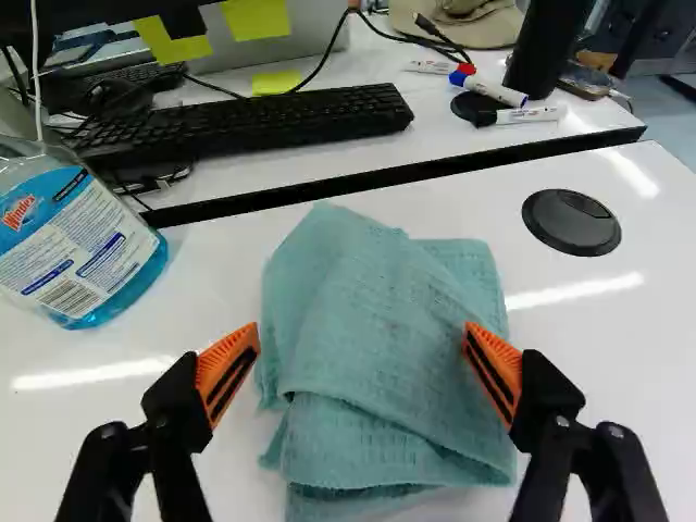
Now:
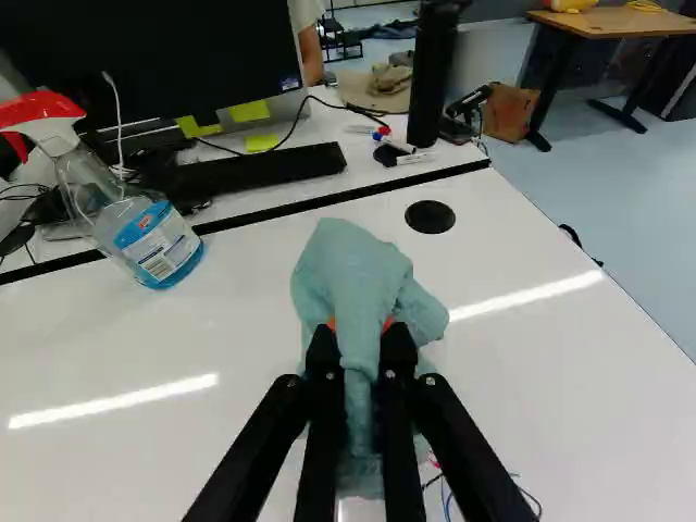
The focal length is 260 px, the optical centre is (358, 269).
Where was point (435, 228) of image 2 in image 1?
[586, 245]
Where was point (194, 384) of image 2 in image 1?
out of view
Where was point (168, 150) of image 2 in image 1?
[136, 87]
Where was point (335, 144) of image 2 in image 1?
[390, 86]
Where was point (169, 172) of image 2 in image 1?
[133, 120]
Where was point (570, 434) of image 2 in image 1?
out of view
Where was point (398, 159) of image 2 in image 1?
[499, 114]
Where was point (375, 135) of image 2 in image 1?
[454, 77]
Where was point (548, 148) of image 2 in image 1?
hidden
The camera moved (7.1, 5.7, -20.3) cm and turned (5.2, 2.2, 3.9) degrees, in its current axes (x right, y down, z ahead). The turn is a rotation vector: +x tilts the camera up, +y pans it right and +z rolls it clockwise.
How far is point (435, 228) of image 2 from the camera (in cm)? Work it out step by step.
In image 1: (586, 245)
Lens distortion: small
Corrected for the turn = (586, 245) rotated by (-5.2, -2.2, -3.9) degrees = (566, 255)
Shift in x = 566 − 435 = 131 px
Pixels from centre = 566 − 358 = 208 px
Depth = (focal length × move right − pixels from centre × move ahead) ÷ shift = (260 × 7.1 − 208 × (-20.3)) ÷ 131 = (1846 − (-4222.4)) ÷ 131 = 6068.4 ÷ 131 = 46.3 cm
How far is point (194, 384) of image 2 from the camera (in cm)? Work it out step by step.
In image 1: out of view, so can't triangulate
Depth ≈ 32.2 cm
